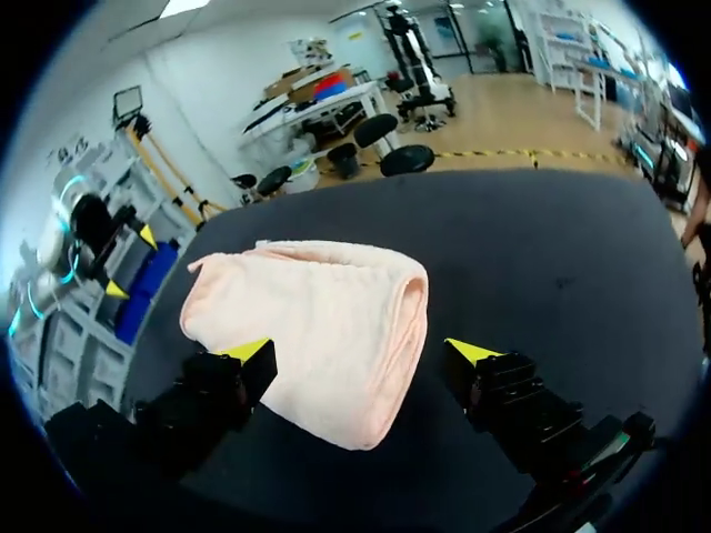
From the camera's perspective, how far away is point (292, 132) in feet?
7.529

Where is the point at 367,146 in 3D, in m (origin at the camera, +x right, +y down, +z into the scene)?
(0.031, -0.619, 1.116)

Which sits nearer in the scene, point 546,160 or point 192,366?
point 192,366

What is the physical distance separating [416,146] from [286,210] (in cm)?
98.9

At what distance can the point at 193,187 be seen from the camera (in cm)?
159.2

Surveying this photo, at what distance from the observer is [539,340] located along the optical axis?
14.3 cm

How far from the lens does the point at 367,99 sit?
1.300 m

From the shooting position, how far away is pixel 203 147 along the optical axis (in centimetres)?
159.3

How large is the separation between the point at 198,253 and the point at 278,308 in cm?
50.1

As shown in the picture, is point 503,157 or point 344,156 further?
point 344,156

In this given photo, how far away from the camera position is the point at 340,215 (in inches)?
14.26

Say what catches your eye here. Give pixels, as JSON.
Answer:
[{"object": "towel", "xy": [322, 323]}]

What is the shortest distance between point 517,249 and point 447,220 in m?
0.093

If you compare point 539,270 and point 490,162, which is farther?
point 490,162

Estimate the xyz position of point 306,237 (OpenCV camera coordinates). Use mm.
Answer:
(-88, -44, 367)

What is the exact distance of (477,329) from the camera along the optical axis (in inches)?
6.98

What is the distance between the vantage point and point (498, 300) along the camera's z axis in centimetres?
18.3

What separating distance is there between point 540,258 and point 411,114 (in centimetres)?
258.7
